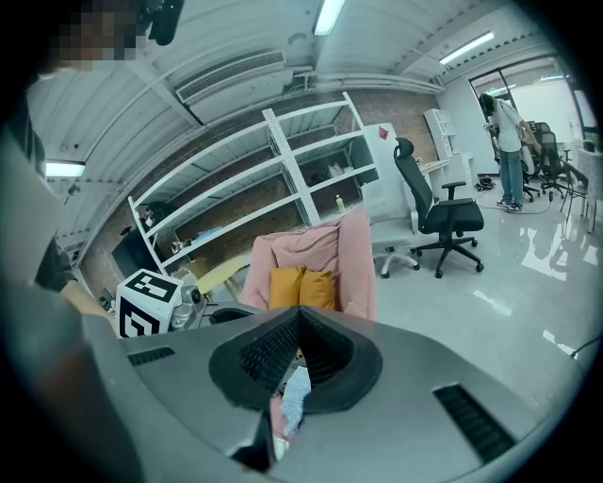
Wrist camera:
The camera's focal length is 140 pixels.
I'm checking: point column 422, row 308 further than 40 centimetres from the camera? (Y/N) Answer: Y.
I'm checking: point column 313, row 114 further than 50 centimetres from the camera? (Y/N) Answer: Y.
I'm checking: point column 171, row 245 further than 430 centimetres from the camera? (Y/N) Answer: N.
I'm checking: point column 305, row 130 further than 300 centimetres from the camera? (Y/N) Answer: N.
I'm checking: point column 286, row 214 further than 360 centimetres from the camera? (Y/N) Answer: N.
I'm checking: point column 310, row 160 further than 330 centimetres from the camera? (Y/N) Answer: N.
